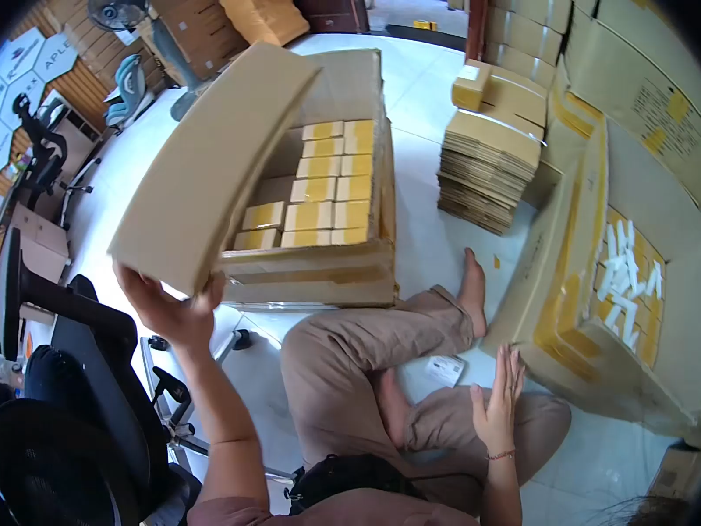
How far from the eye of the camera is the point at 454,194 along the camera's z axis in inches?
25.25

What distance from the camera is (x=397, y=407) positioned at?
20.72 inches

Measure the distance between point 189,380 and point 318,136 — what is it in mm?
604

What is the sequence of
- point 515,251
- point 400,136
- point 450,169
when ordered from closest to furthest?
point 450,169 → point 515,251 → point 400,136

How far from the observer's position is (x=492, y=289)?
0.644m

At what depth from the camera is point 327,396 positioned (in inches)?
18.22

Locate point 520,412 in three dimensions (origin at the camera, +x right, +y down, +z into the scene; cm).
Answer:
(36.0, 30.5, 41.5)

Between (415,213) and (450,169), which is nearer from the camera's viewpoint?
(450,169)

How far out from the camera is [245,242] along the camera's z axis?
56.0 cm

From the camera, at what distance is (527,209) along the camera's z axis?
691mm

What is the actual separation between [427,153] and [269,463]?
0.998 metres

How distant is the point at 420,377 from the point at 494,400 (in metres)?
0.252

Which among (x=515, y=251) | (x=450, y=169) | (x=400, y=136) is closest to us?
(x=450, y=169)

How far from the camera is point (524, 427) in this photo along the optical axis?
0.393 meters

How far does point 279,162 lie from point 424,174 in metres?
0.463

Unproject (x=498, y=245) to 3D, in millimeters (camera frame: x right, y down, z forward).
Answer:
(410, -52, 666)

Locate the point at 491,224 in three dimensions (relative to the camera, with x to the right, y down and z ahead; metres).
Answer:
(0.378, -0.108, 0.651)

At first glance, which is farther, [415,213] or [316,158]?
[415,213]

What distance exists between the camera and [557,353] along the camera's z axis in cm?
29.2

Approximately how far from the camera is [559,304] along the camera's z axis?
28.5cm

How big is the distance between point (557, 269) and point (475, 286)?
0.252 metres

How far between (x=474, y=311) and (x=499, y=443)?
12.25 inches
